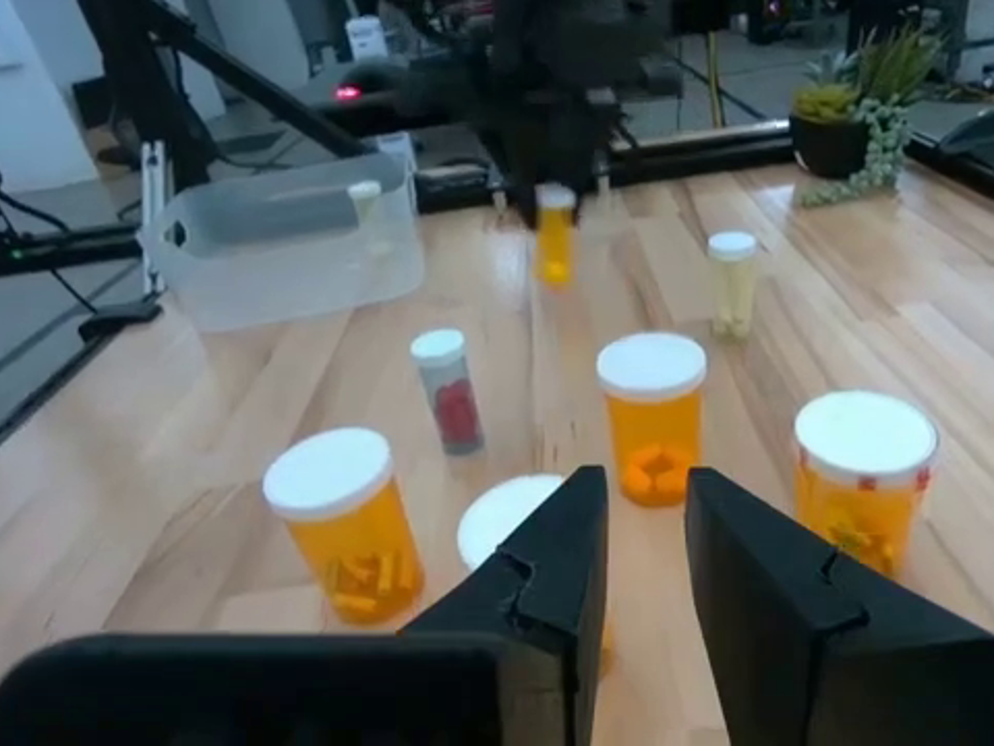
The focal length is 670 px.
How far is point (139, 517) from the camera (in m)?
0.33
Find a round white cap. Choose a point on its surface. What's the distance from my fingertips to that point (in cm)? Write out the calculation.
Where the fingertips would meet: at (651, 491), depth ≈ 10.9 cm
Round white cap: at (504, 506), depth ≈ 21.1 cm
Ahead = object depth − fingertip depth = 21.1 − 10.9 = 10.2 cm
Right of the fingertips ≈ -3.6 cm
Down from the fingertips ≈ 2.2 cm
Straight-line distance = √(ahead² + right² + down²) = √(10.2² + (-3.6)² + 2.2²) = 11.0 cm
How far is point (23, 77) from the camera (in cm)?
348.2
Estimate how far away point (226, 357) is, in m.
0.48
